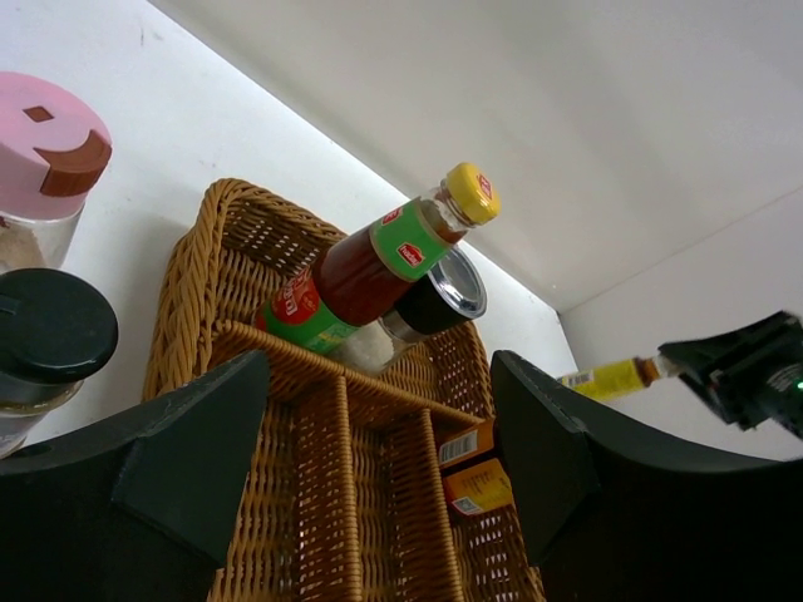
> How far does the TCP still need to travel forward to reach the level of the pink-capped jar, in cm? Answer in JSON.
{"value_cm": 8.5}
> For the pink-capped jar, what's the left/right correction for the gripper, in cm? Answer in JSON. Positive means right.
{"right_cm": -12.4}
